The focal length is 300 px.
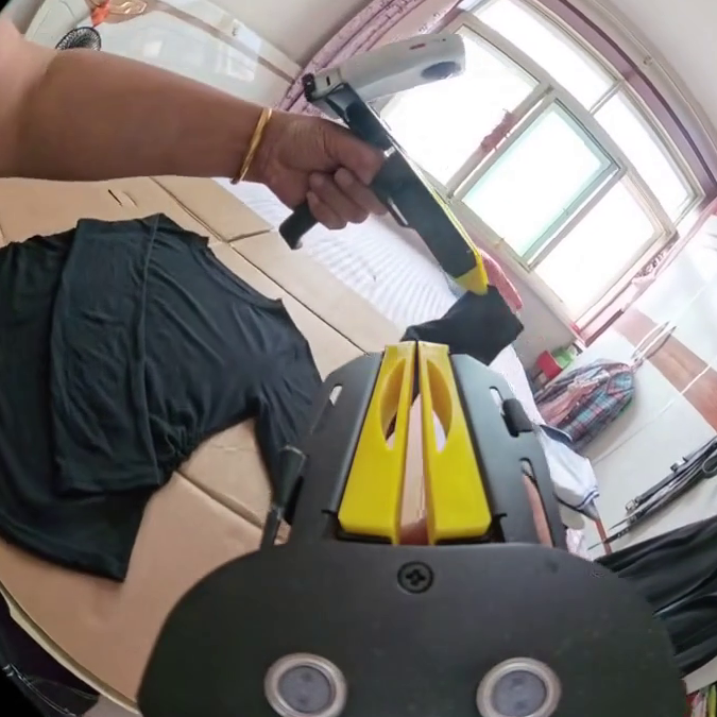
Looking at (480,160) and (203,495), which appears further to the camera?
(480,160)

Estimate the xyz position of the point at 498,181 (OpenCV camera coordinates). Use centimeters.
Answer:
(144.5, -193.1, 261.9)

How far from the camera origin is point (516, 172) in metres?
2.519

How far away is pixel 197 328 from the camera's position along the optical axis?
1.905ft

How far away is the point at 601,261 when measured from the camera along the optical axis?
8.711 feet

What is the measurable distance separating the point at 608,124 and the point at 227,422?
4113 mm

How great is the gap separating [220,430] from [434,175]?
3.281 m

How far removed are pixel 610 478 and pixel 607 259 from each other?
2653 mm

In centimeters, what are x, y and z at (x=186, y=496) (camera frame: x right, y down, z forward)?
(-25.0, 19.1, 36.6)

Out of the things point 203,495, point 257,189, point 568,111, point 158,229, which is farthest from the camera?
point 568,111

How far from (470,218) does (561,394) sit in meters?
1.970

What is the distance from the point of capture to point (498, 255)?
2.664 meters

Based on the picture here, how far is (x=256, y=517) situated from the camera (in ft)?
1.329

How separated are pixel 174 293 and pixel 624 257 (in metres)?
4.244

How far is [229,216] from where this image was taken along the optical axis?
99.1 cm

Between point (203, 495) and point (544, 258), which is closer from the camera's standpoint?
point (203, 495)

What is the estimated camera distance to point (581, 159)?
7.270 feet

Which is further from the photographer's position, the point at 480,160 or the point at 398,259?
the point at 480,160

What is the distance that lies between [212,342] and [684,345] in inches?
115.18

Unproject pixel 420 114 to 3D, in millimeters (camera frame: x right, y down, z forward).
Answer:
(546, -2635, 2519)

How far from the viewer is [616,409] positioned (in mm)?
1718

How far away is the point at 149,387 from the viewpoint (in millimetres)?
430

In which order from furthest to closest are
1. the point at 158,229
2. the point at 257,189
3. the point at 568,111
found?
the point at 568,111 → the point at 257,189 → the point at 158,229
